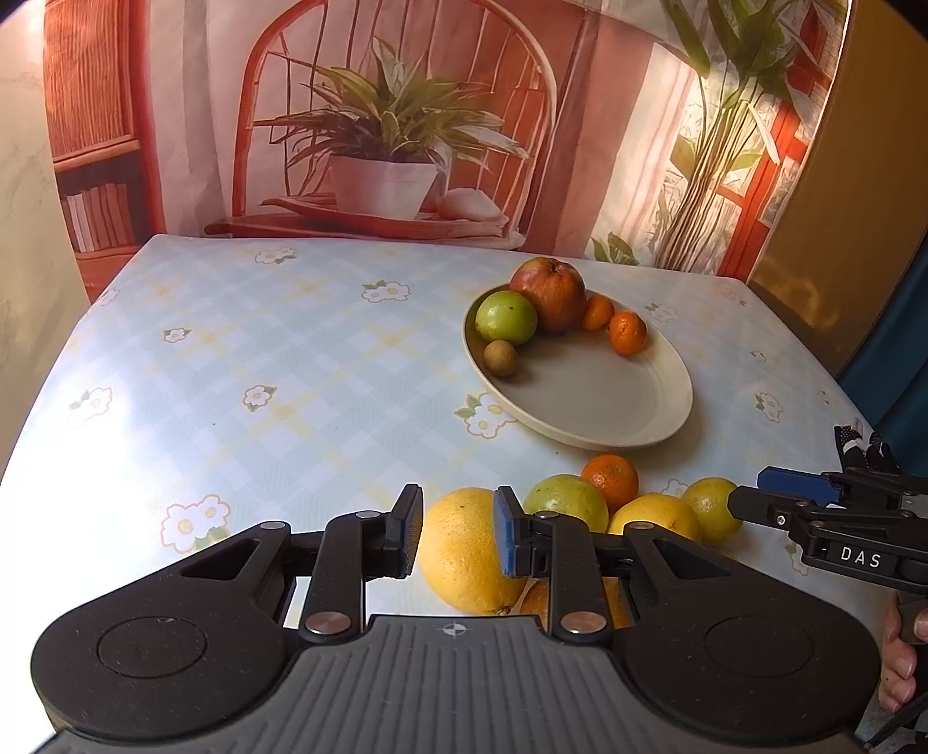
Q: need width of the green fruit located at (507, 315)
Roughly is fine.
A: About 0.05 m, judging by the image.
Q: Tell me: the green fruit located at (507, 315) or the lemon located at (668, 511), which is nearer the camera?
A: the lemon
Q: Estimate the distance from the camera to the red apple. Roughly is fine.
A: I'd estimate 0.34 m.
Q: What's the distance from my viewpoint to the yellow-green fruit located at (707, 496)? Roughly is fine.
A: 0.23 m or so.
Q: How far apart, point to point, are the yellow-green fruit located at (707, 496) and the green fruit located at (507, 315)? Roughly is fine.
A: About 0.19 m, straight-line.
